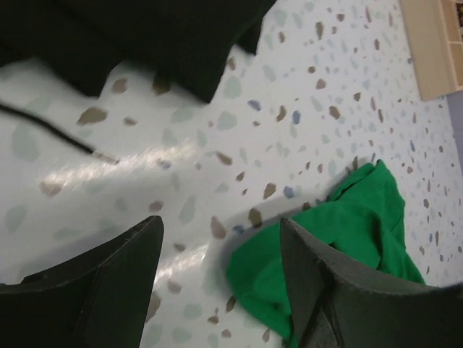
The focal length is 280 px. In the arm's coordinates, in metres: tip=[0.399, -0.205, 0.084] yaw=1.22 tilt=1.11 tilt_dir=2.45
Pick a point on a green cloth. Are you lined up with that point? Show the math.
Green cloth: at (359, 221)
Spot straight below the gripper: (169, 223)
Error right in the picture ≈ 0.186 m
Error up in the picture ≈ 0.002 m
Picture right, in the arm's axes = (cos(yaw), sin(yaw)) = (cos(1.22), sin(1.22)) = (0.344, 0.939)
Picture up, in the arm's axes = (-sin(yaw), cos(yaw)) = (-0.939, 0.344)
Move = error right × picture right + error up × picture up = 0.186 × (0.344, 0.939) + 0.002 × (-0.939, 0.344) = (0.062, 0.175) m
Goal = tip + move = (0.399, -0.205) + (0.062, 0.175) = (0.461, -0.030) m
Length of the move = √(0.062² + 0.175²) = 0.186 m
Lined up (within 0.02 m)? 0.186 ≥ 0.02, so no
